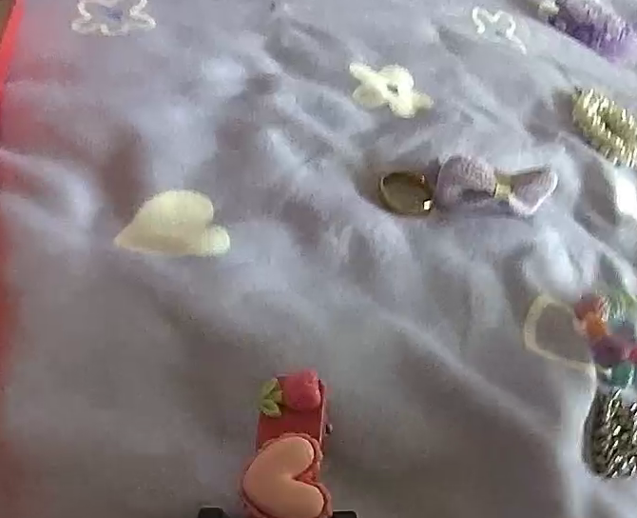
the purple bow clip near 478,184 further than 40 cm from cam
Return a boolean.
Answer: false
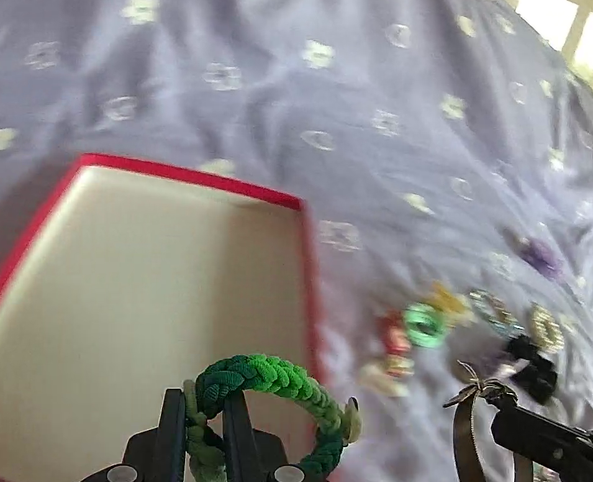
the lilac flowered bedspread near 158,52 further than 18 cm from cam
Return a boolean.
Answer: true
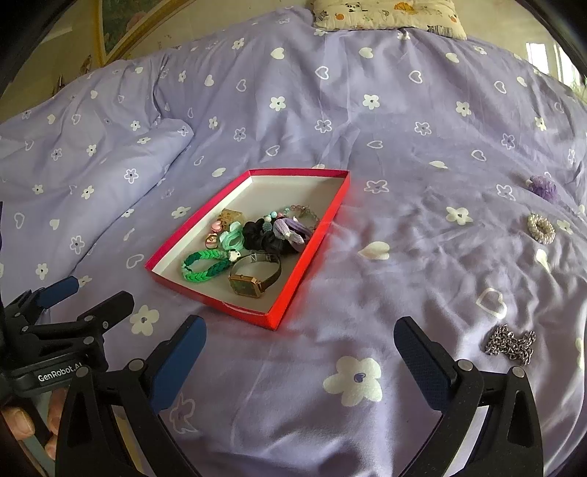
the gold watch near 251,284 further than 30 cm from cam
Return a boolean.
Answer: false
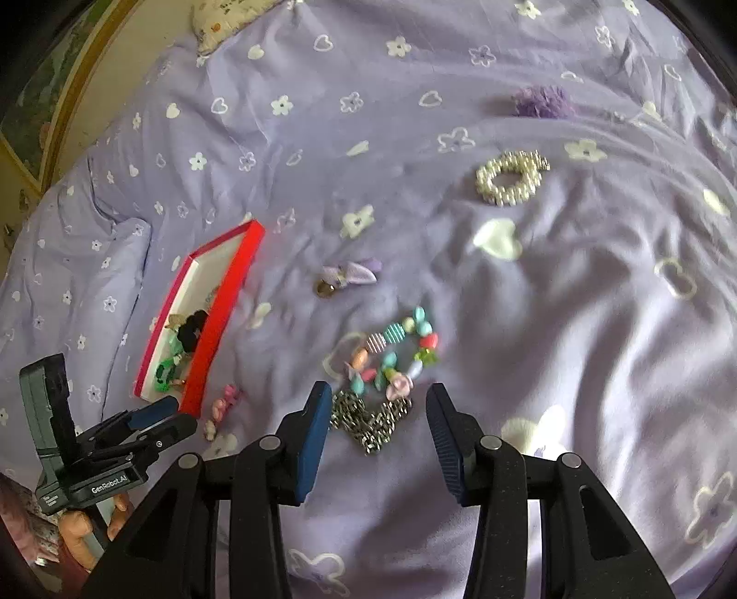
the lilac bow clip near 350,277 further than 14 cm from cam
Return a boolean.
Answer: true
